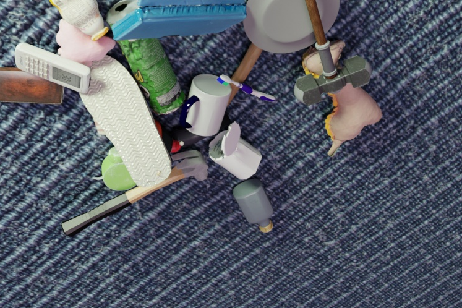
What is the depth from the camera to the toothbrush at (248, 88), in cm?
113.0
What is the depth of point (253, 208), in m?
1.336
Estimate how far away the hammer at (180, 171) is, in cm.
119.5
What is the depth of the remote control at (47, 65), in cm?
99.8
